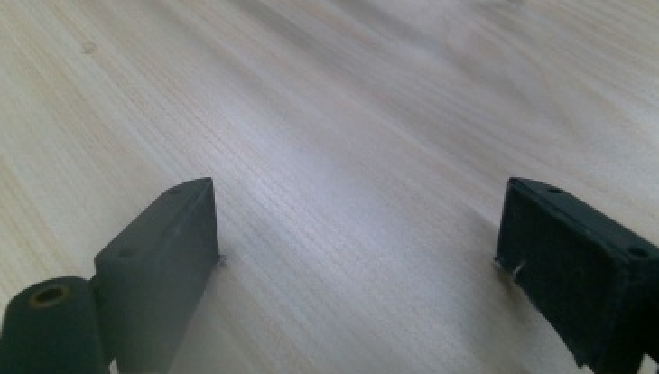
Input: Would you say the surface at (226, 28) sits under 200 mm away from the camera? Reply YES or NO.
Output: YES
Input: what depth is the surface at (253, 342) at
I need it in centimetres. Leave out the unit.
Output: 9.5
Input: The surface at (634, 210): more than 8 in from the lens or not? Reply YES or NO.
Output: NO
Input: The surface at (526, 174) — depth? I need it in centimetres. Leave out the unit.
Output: 11.8
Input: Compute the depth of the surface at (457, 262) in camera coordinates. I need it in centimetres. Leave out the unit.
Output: 10.5
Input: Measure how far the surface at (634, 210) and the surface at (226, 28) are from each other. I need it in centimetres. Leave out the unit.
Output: 14.7
